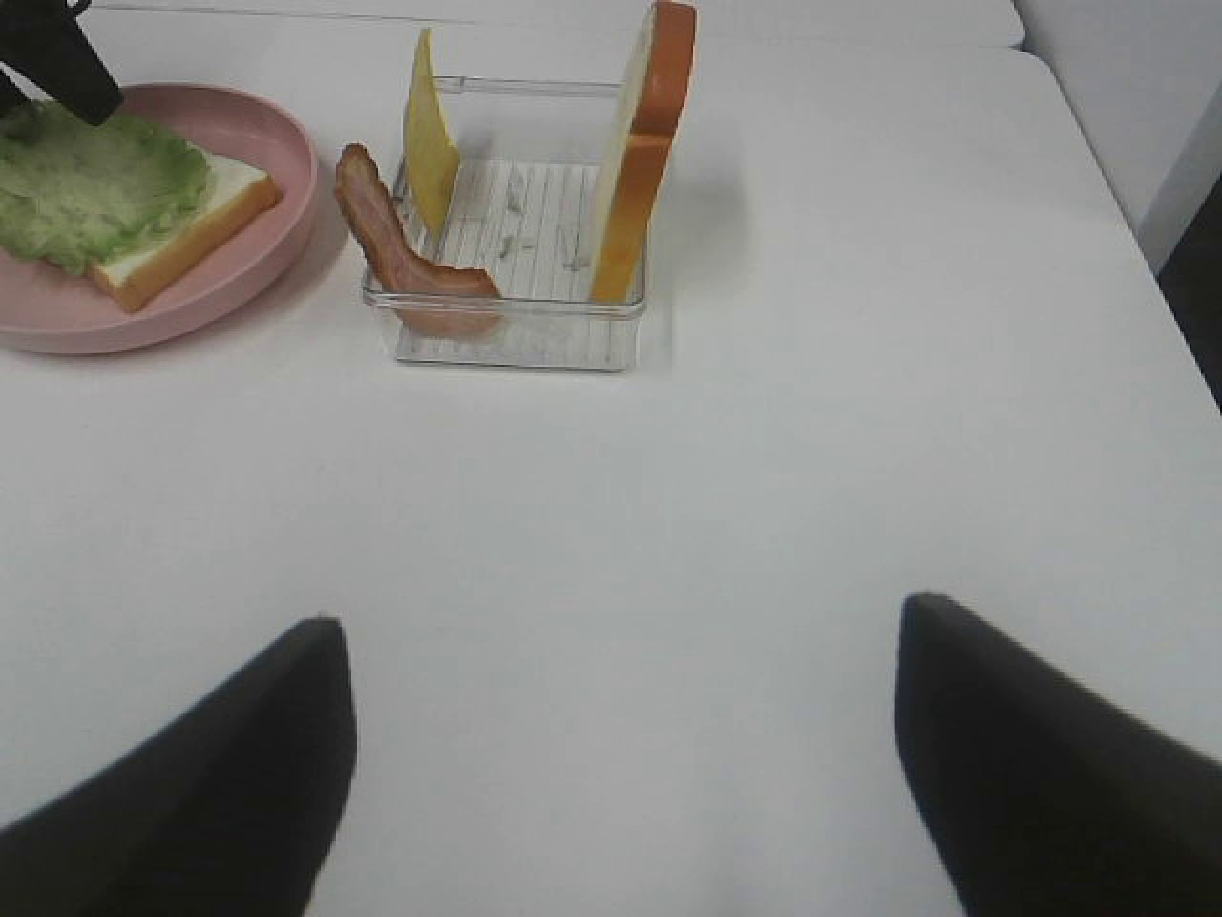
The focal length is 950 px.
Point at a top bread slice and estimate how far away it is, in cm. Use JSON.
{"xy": [243, 191], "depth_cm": 51.9}
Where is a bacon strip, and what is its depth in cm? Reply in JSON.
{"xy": [367, 205], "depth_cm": 43.9}
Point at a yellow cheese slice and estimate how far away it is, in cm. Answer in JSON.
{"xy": [430, 157], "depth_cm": 53.2}
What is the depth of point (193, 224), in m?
0.503
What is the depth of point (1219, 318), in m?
0.559
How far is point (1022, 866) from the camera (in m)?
0.091
